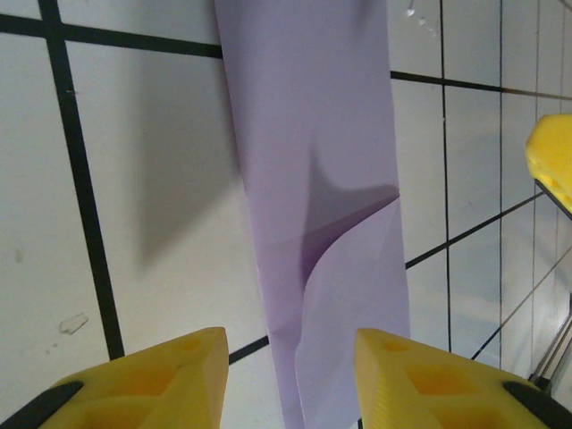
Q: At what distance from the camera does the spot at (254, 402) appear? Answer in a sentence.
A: From the viewpoint of this photo, the spot at (254, 402) is 5.0 in away.
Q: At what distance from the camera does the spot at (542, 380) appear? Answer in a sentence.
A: From the viewpoint of this photo, the spot at (542, 380) is 16.3 in away.
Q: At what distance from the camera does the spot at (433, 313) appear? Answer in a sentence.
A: From the viewpoint of this photo, the spot at (433, 313) is 8.6 in away.
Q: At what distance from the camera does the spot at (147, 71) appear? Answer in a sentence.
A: From the viewpoint of this photo, the spot at (147, 71) is 3.8 in away.
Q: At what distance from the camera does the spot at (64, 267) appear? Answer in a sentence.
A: From the viewpoint of this photo, the spot at (64, 267) is 3.4 in away.
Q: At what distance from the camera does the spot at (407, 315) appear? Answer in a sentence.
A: From the viewpoint of this photo, the spot at (407, 315) is 7.8 in away.
